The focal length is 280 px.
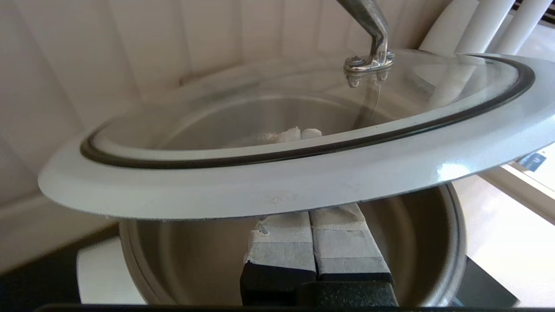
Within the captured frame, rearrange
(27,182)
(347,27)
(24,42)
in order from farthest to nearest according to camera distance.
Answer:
(347,27) > (27,182) > (24,42)

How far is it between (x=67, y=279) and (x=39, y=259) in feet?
0.178

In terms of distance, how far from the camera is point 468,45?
0.336m

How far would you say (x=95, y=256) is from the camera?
261 mm

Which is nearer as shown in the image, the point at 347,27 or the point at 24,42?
the point at 24,42

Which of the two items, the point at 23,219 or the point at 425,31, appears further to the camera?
the point at 425,31

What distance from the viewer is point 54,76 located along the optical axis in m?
0.304

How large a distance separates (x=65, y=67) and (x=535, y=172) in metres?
0.654

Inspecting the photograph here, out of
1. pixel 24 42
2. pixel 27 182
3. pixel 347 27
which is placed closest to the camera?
pixel 24 42

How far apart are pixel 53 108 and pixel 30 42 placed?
0.246ft

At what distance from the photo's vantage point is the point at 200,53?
38.6 cm

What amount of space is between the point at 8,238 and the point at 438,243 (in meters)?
0.520

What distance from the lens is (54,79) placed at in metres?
0.306

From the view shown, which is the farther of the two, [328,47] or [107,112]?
[328,47]

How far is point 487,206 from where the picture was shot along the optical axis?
0.423m

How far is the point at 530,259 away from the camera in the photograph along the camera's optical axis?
36.7 centimetres

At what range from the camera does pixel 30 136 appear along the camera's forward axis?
326mm

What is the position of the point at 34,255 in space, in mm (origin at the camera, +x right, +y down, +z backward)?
(-314, 123, -355)

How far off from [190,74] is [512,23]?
47.3 centimetres

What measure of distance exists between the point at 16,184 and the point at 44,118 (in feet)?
0.338

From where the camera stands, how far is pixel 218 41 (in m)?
0.389

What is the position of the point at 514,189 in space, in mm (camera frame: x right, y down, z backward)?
(360, 46, -428)

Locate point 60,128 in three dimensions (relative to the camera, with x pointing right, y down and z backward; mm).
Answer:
(-267, -38, -340)
